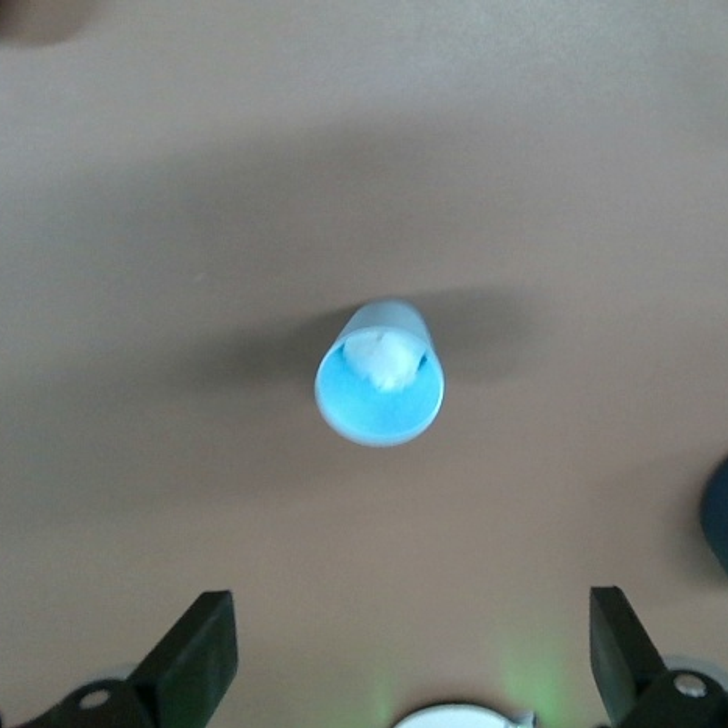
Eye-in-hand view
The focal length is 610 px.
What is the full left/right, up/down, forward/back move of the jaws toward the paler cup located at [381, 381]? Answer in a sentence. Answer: The displacement from the fingertips to the paler cup located at [381, 381] in the end-effector frame is 3.8 cm left, 2.6 cm up and 26.6 cm forward.
